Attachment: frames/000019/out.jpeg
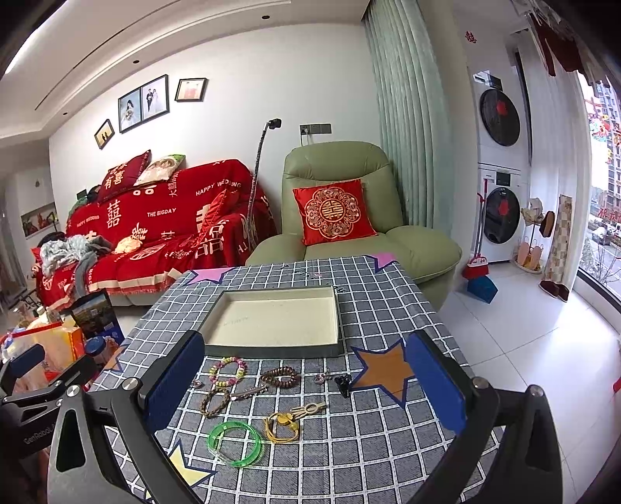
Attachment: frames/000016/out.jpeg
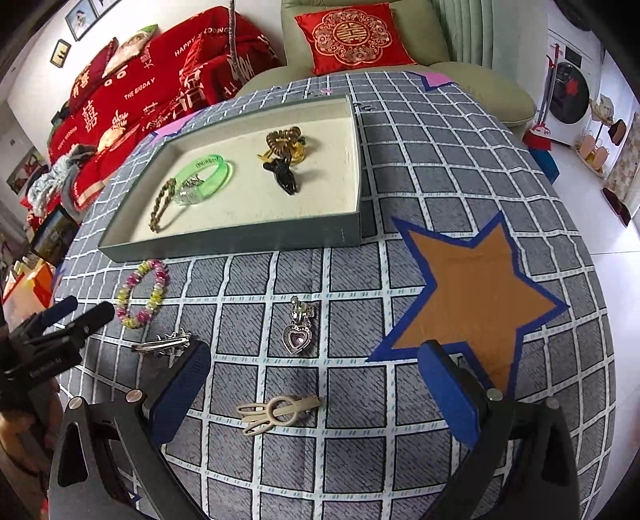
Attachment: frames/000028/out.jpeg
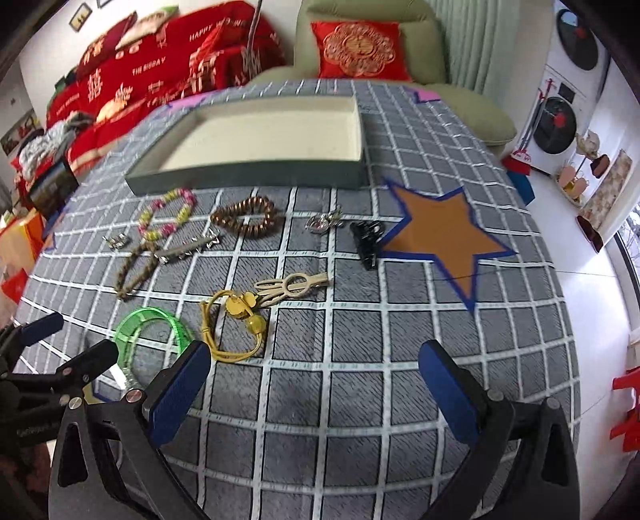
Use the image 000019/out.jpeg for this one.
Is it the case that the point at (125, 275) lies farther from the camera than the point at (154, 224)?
No.
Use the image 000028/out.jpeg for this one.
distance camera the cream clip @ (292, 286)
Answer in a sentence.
The cream clip @ (292, 286) lies at roughly 0.18 m from the camera.
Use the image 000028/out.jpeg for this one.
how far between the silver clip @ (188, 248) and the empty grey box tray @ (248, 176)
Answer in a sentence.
The segment joining the silver clip @ (188, 248) and the empty grey box tray @ (248, 176) has a length of 0.09 m.
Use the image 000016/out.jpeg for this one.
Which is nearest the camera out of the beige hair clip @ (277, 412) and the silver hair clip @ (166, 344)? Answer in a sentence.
Between the beige hair clip @ (277, 412) and the silver hair clip @ (166, 344), the lens is nearest to the beige hair clip.
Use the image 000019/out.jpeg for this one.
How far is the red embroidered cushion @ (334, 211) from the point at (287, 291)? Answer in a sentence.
The actual distance between the red embroidered cushion @ (334, 211) and the point at (287, 291) is close to 0.82 m.
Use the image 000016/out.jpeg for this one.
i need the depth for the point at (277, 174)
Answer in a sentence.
The camera sees the point at (277, 174) at a depth of 0.21 m.
